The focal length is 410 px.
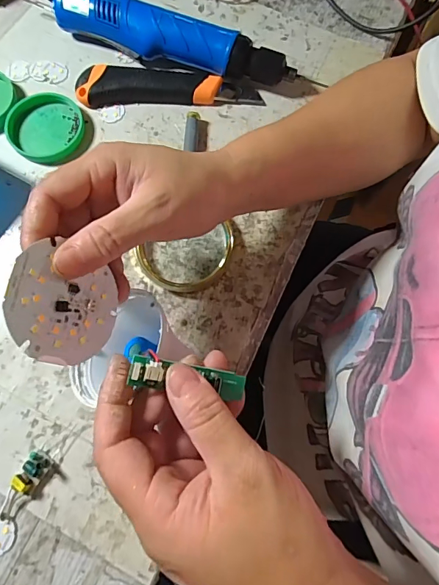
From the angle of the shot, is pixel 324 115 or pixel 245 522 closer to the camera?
pixel 245 522

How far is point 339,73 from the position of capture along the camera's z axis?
376mm

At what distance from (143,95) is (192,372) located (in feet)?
0.88

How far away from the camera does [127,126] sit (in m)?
0.35

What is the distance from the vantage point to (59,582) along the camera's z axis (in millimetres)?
292

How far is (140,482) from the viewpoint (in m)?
0.19

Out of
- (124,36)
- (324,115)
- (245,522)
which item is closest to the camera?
(245,522)

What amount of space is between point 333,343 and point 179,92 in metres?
0.26

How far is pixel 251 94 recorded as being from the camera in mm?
356

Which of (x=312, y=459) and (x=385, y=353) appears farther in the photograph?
(x=312, y=459)

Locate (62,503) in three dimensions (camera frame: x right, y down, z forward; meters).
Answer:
(-0.103, 0.132, 0.299)

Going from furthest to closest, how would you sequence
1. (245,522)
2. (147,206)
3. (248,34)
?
(248,34) > (147,206) > (245,522)

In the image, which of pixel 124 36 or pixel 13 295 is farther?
pixel 124 36

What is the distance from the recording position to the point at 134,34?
1.110 feet

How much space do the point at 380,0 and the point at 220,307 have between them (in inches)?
14.78

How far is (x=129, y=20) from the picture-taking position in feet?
1.10

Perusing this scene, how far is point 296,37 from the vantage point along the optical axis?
1.242 ft

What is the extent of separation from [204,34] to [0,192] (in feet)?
0.74

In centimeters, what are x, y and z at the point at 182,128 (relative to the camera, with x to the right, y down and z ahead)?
(-3.4, -15.2, 35.3)

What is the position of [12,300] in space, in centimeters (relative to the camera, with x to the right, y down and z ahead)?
(-9.1, 0.1, 18.2)

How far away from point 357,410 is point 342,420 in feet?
0.10

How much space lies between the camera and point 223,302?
32.5 cm

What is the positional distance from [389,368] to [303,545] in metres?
0.12
